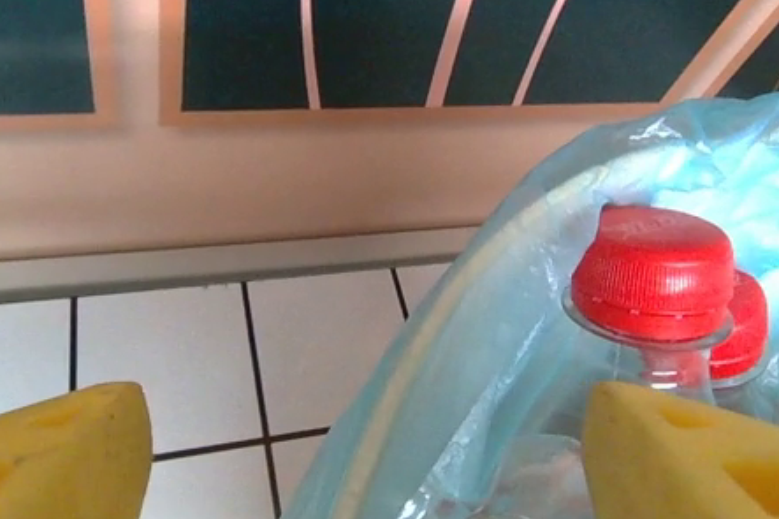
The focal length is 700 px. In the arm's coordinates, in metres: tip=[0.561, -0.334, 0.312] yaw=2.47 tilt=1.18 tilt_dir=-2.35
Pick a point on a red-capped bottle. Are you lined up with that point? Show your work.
Red-capped bottle: pixel (655, 275)
Going straight down, the gripper lands: below the image
Error right in the image ≈ 0.055 m
Error up in the image ≈ 0.031 m
Image right, in the arm's axes = (cos(yaw), sin(yaw)) = (cos(2.47), sin(2.47)) = (-0.783, 0.622)
Image up, in the arm's axes = (-sin(yaw), cos(yaw)) = (-0.622, -0.783)
Move = error right × image right + error up × image up = 0.055 × (-0.783, 0.622) + 0.031 × (-0.622, -0.783) = (-0.062, 0.010) m
New position = tip + move = (0.561, -0.334) + (-0.062, 0.010) = (0.499, -0.324) m
Distance to move = √((-0.062)² + 0.010²) = 0.063 m
Lined up (within 0.02 m)? 0.063 ≥ 0.02, so no
